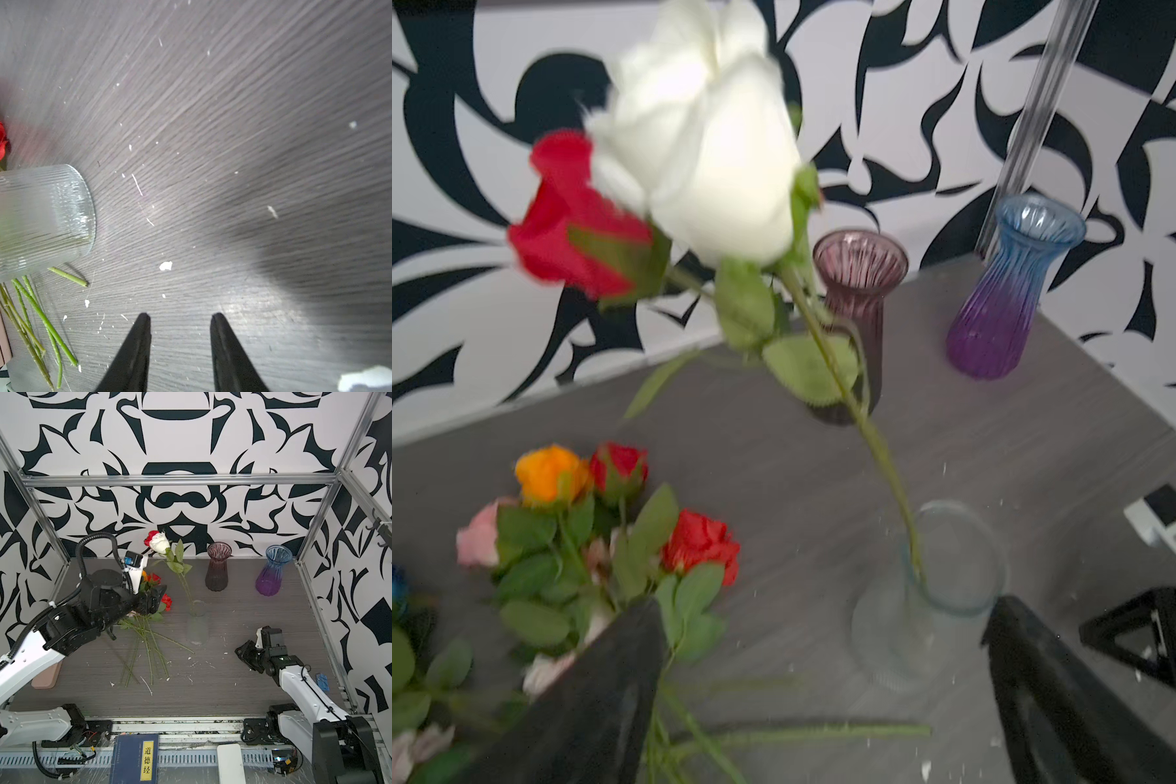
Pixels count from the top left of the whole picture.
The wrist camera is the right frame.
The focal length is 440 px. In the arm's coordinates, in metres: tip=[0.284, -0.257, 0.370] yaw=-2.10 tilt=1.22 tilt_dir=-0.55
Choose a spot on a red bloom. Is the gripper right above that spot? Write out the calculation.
Red bloom: pixel (577, 217)
Spot straight below the gripper: (784, 766)
Offset right in the picture ≈ -0.090 m
Offset up in the picture ≈ 0.122 m
Picture right, in the arm's axes = (cos(yaw), sin(yaw)) = (cos(-2.10), sin(-2.10)) = (-0.505, -0.863)
Picture up, in the arm's axes = (-sin(yaw), cos(yaw)) = (0.863, -0.505)
Move = offset right * picture right + offset up * picture up = -0.090 * (-0.505, -0.863) + 0.122 * (0.863, -0.505) = (0.151, 0.016) m
Goal = tip + move = (0.284, -0.257) + (0.151, 0.016) = (0.435, -0.241) m
Length of the move = sqrt(0.151^2 + 0.016^2) = 0.152 m
Lined up (within 0.02 m)? 0.152 >= 0.02, so no
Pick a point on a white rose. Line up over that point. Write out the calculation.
White rose: pixel (707, 149)
Spot straight below the gripper: (784, 766)
Offset right in the picture ≈ -0.030 m
Offset up in the picture ≈ 0.075 m
Picture right, in the arm's axes = (cos(yaw), sin(yaw)) = (cos(-2.10), sin(-2.10)) = (-0.505, -0.863)
Picture up, in the arm's axes = (-sin(yaw), cos(yaw)) = (0.863, -0.505)
Move = offset right * picture right + offset up * picture up = -0.030 * (-0.505, -0.863) + 0.075 * (0.863, -0.505) = (0.080, -0.012) m
Goal = tip + move = (0.284, -0.257) + (0.080, -0.012) = (0.364, -0.269) m
Length of the move = sqrt(0.080^2 + (-0.012)^2) = 0.081 m
Already lined up (within 0.02 m)? 0.081 >= 0.02, so no
